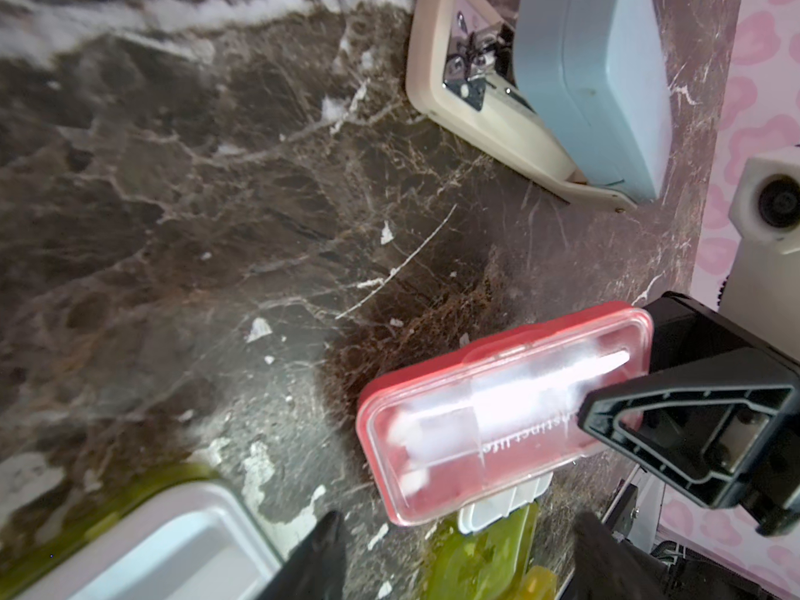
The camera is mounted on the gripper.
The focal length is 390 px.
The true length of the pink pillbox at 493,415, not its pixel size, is 11.3 centimeters.
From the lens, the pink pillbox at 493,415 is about 14.8 centimeters away.
